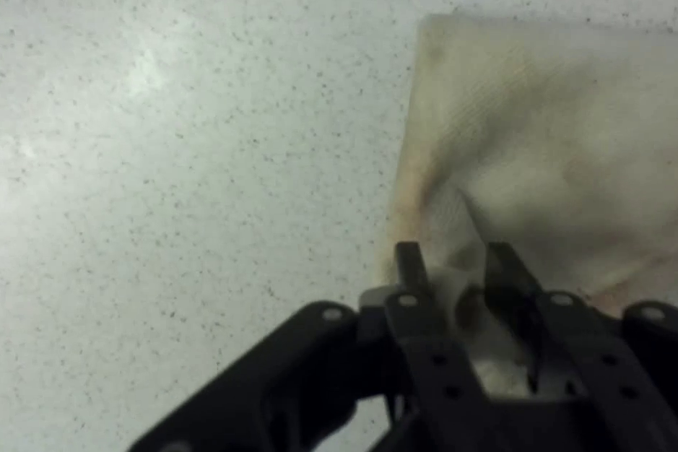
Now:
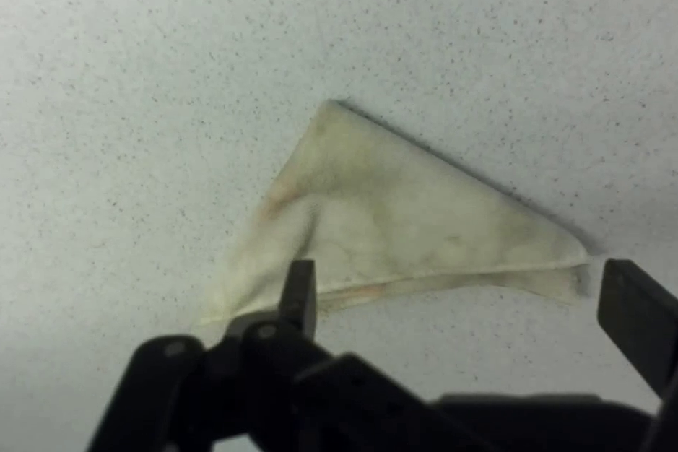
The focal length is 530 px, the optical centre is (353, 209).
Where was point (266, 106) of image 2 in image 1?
[336, 78]
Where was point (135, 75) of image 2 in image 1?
[143, 112]
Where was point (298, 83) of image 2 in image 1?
[372, 21]
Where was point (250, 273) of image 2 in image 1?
hidden
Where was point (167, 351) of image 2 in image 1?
on the gripper
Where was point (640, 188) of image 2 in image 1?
out of view
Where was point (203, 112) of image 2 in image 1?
[251, 126]
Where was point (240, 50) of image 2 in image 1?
[273, 9]
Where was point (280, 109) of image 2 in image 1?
[359, 73]
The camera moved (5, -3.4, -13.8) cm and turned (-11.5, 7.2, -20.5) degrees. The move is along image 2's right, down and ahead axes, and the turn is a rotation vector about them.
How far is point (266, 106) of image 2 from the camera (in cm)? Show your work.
Match in image 1: (336, 78)
Lens distortion: small
Corrected for the turn = (336, 78) rotated by (11.5, -7.2, 20.5) degrees = (337, -51)
Shift in y = -51 - 106 = -157 px
Pixels from centre = -51 - 209 = -260 px
Depth = (focal length * move down - pixels from centre * move ahead) / shift = (530 * (-3.4) - (-260) * (-13.8)) / (-157) = (-1802 - 3588) / (-157) = -5390 / (-157) = 34.3 cm
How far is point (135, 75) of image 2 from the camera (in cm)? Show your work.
Match in image 1: (143, 112)
Lens distortion: small
Corrected for the turn = (143, 112) rotated by (11.5, -7.2, 20.5) degrees = (118, -103)
Shift in y = -103 - 75 = -178 px
Pixels from centre = -103 - 209 = -312 px
Depth = (focal length * move down - pixels from centre * move ahead) / shift = (530 * (-3.4) - (-312) * (-13.8)) / (-178) = (-1802 - 4305.6) / (-178) = -6107.6 / (-178) = 34.3 cm
